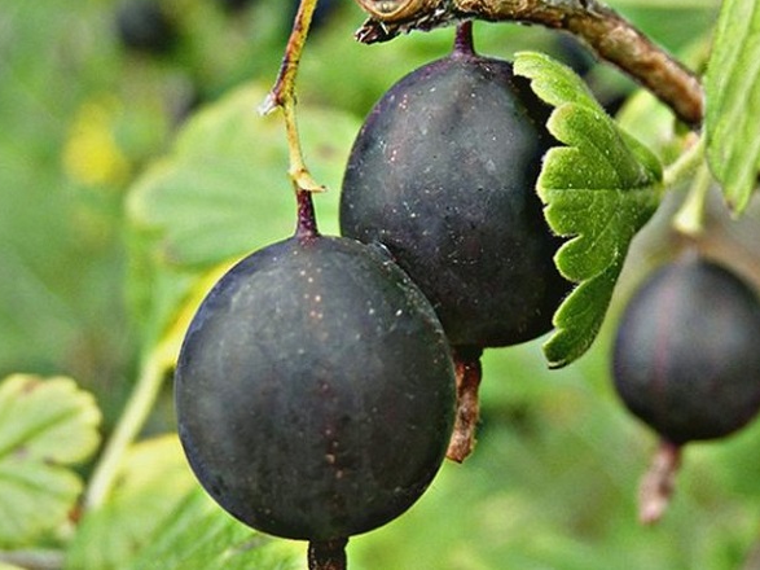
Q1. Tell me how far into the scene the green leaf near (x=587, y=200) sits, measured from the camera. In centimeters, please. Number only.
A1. 11.5

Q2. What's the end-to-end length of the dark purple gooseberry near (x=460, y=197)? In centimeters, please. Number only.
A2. 1.6

